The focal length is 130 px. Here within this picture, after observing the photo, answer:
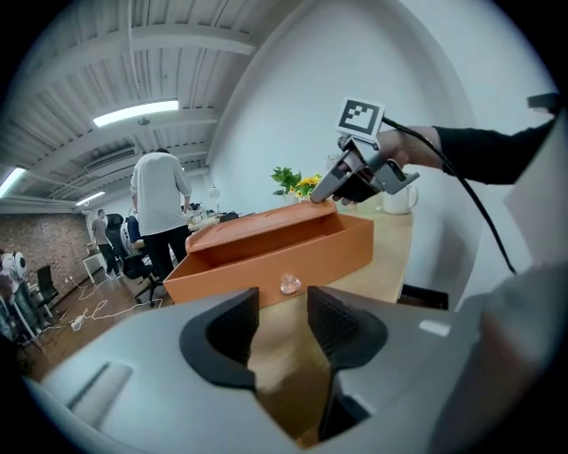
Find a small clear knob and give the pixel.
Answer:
(290, 285)

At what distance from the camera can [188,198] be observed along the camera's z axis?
1.19 m

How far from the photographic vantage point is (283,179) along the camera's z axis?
2.606 feet

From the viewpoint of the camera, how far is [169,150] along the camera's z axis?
294.6 cm

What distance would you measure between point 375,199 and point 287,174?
565 mm

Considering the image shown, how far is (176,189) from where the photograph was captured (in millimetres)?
984

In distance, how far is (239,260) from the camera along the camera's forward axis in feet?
0.81

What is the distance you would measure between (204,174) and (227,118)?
10.690 ft

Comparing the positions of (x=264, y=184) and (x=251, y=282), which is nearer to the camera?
(x=251, y=282)

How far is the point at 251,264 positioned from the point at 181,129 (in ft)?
13.63

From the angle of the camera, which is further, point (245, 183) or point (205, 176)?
point (205, 176)

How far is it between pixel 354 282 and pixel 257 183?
2102mm

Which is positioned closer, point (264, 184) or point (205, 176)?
point (264, 184)

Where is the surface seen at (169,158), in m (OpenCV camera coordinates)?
(-1.019, -0.595, 0.905)

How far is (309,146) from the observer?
112.0 cm

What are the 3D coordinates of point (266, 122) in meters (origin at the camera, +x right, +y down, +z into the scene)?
(-0.213, -1.251, 1.398)

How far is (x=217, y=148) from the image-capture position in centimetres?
299.9

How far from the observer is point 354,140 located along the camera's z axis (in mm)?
152
